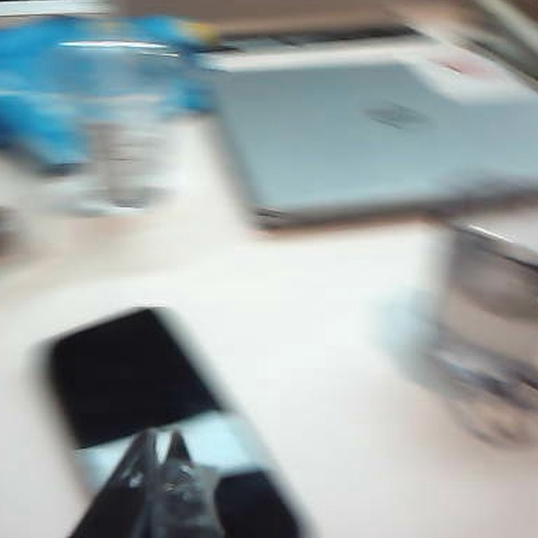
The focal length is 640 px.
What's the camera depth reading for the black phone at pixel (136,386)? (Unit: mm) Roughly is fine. 348
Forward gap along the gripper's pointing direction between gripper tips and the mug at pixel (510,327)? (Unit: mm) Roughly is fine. 191
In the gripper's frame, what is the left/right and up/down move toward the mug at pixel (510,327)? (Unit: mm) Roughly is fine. 152 to the right / 135 down
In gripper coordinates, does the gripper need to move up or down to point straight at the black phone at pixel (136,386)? down
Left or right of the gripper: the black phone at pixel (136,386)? left
